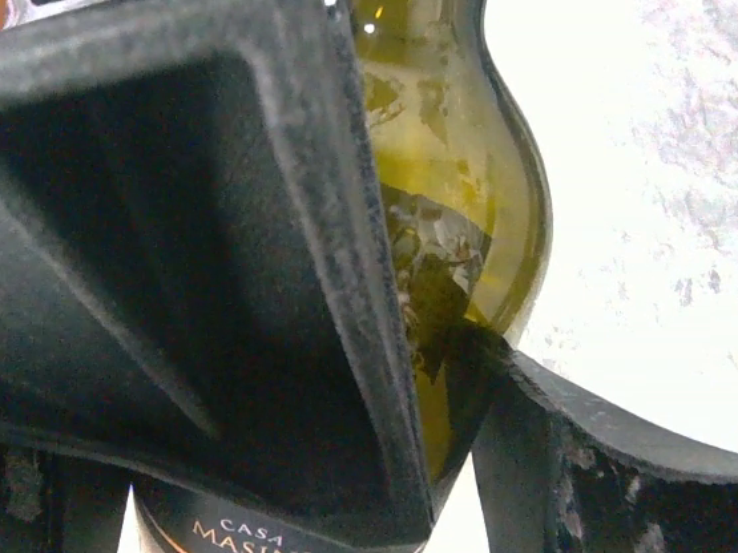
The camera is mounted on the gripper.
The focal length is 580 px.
<question>What depth would a depth sensor at the camera report for pixel [575, 317], in centimetres? A rough figure will do. Return JSON.</question>
<answer>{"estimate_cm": 27}</answer>
<question>Under 10 centimetres from the camera, pixel [736, 505]? Return JSON.</question>
<answer>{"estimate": true}</answer>
<question>Between pixel [682, 352] and pixel [283, 382], which is at greater depth? Return JSON.</question>
<answer>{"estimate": "pixel [682, 352]"}</answer>
<question>What's the range from the camera to pixel [645, 235], in centimetres? A rough figure will do. Return JSON.</question>
<answer>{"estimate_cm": 27}</answer>
